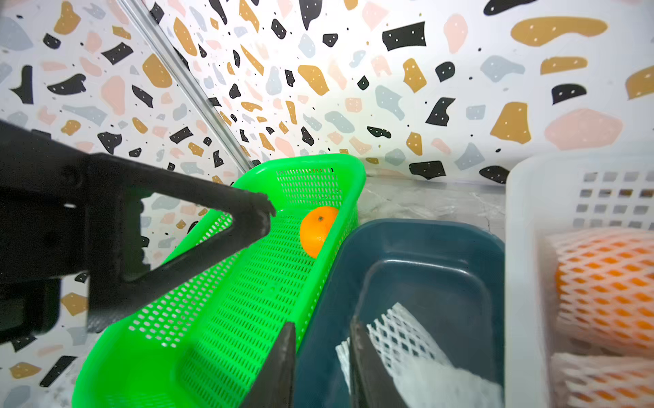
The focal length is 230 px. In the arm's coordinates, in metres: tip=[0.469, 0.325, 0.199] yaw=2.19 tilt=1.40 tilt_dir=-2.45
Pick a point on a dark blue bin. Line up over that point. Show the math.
Dark blue bin: at (424, 226)
Where the gripper would land: below the image
Gap right in the image ≈ 0.073 m
Gap up in the image ≈ 0.137 m
Image right, in the arm's axes = (cos(yaw), sin(yaw)) = (cos(2.19), sin(2.19)) = (-0.580, 0.814)
Image up, in the arm's axes = (-sin(yaw), cos(yaw)) = (-0.814, -0.580)
Move = gap right × image right + gap up × image up = 0.073 × (-0.580, 0.814) + 0.137 × (-0.814, -0.580) = (-0.154, -0.020) m
Target = tip + move = (0.469, 0.325) + (-0.154, -0.020) = (0.315, 0.305) m
Distance to move = √((-0.154)² + (-0.020)²) = 0.155 m
Lined up to begin with (within 0.02 m)? 0.155 ≥ 0.02, so no
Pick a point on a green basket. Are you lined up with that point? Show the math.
Green basket: at (308, 161)
Where the gripper would land: below the image
Gap right in the image ≈ -0.053 m
Gap up in the image ≈ 0.292 m
Image right, in the arm's axes = (cos(yaw), sin(yaw)) = (cos(2.19), sin(2.19)) = (-0.580, 0.814)
Image up, in the arm's axes = (-sin(yaw), cos(yaw)) = (-0.814, -0.580)
Move = gap right × image right + gap up × image up = -0.053 × (-0.580, 0.814) + 0.292 × (-0.814, -0.580) = (-0.207, -0.213) m
Target = tip + move = (0.469, 0.325) + (-0.207, -0.213) = (0.262, 0.112) m
Distance to move = √((-0.207)² + (-0.213)²) = 0.297 m
Lined up (within 0.02 m)? 0.297 ≥ 0.02, so no
